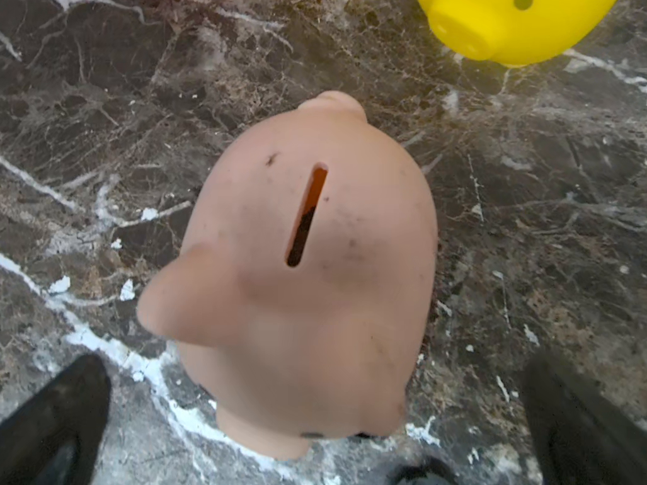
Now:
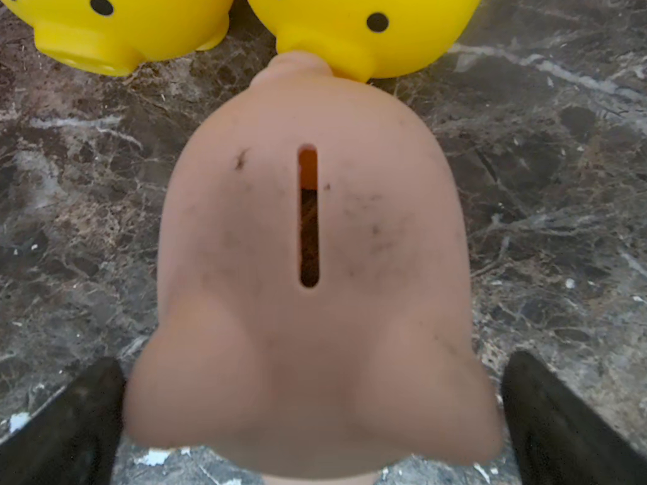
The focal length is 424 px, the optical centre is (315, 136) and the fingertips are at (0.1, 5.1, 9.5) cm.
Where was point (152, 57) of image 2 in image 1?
out of view
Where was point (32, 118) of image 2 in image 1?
[218, 6]
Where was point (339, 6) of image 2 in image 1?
out of view
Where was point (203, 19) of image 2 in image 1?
out of view
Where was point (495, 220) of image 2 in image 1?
[569, 196]
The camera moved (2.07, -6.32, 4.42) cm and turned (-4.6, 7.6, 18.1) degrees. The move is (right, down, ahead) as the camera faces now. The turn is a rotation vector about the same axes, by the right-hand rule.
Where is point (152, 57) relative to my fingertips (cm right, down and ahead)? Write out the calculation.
Same point in image 1: out of view, so can't triangulate
Depth by eye ≈ 17.6 cm
Right of the camera ≈ -6.8 cm
Down from the camera ≈ -3.1 cm
From the fingertips = (right, down, depth) - fingertips = (-6.8, -3.1, 17.6) - (0.1, 5.1, 9.5) = (-6.9, -8.2, 8.1) cm
Would the fingertips close on that exact spot? no
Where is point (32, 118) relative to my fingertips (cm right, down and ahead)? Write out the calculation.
Same point in image 1: (218, 6)
Lens distortion: small, but non-square pixels can throw off triangulation
Depth by eye ≈ 21.8 cm
Right of the camera = (x - centre x) · depth / focal length = (32 - 315) · 21.8 / 424 = -14.6 cm
Down from the camera = (y - centre y) · depth / focal length = (118 - 136) · 21.8 / 424 = -0.9 cm
From the fingertips = (right, down, depth) - fingertips = (-14.6, -0.9, 21.8) - (0.1, 5.1, 9.5) = (-14.7, -6.0, 12.3) cm
Would the fingertips close on that exact spot? no
